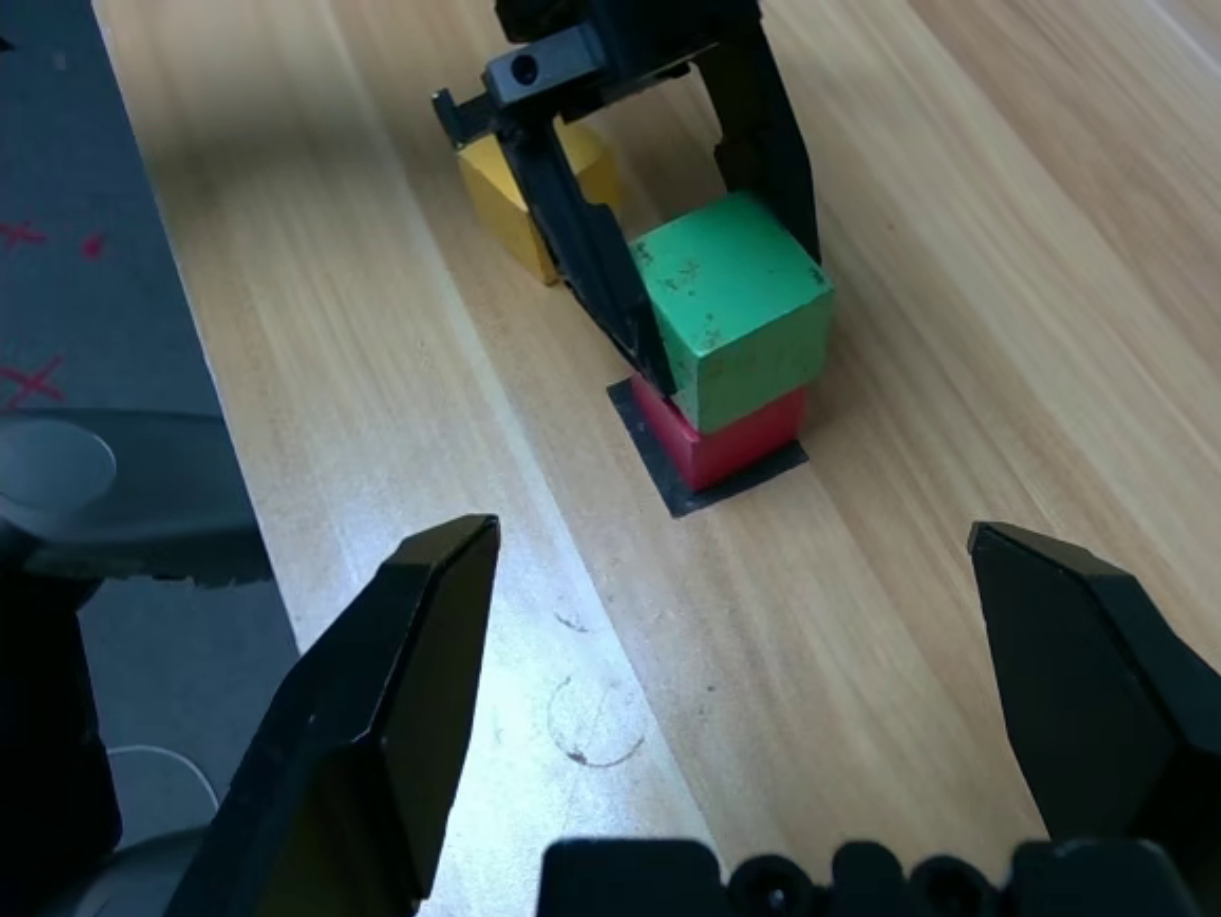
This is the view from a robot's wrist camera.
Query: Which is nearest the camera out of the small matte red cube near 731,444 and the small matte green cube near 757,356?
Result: the small matte green cube
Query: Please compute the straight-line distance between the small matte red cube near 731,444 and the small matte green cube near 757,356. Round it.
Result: approximately 2 in
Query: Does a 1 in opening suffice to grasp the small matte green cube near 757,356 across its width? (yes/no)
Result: no
